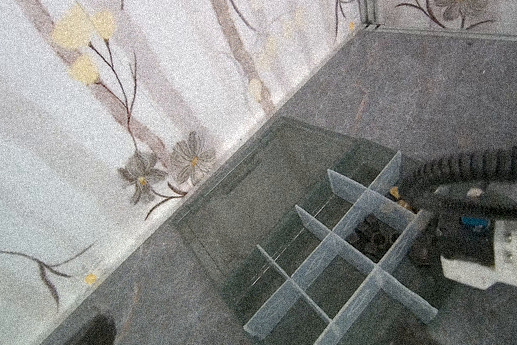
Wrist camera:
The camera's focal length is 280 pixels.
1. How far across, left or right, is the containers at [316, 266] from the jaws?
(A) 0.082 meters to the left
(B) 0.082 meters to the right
B
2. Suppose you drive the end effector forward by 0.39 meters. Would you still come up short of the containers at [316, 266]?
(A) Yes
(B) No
B
